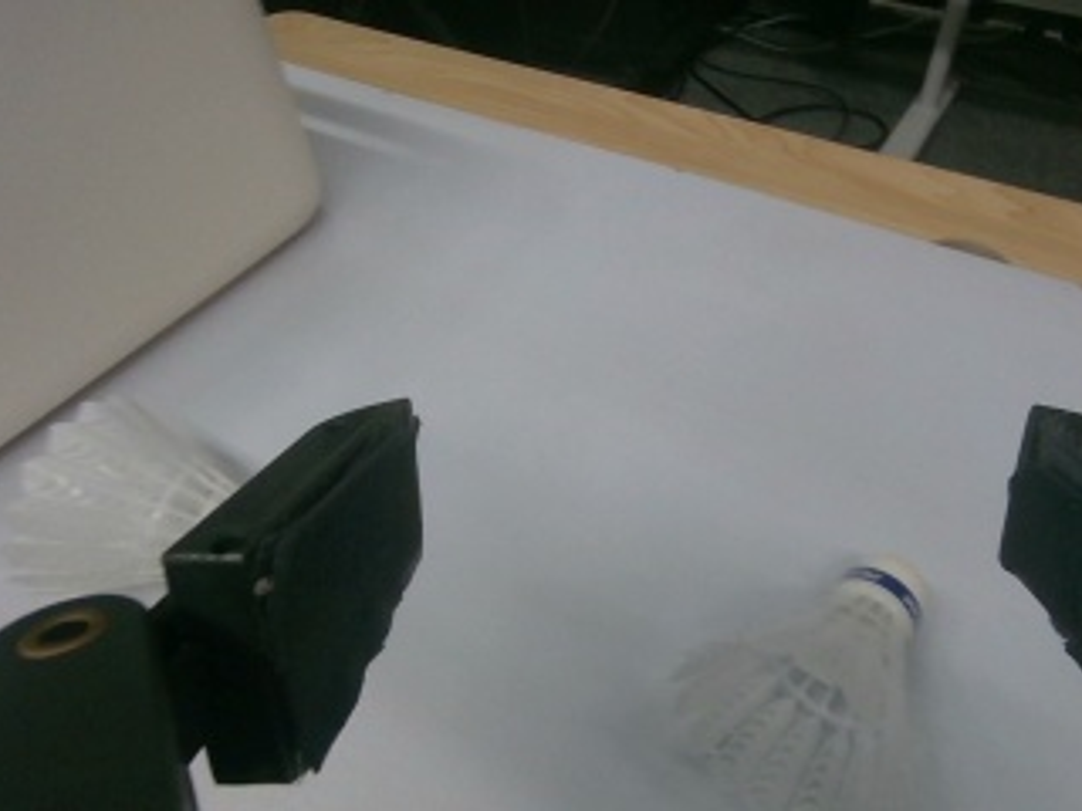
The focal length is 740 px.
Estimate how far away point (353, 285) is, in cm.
33.5
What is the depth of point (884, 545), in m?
0.248
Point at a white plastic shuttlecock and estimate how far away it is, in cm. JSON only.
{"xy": [789, 714], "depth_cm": 21.2}
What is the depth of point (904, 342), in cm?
30.6
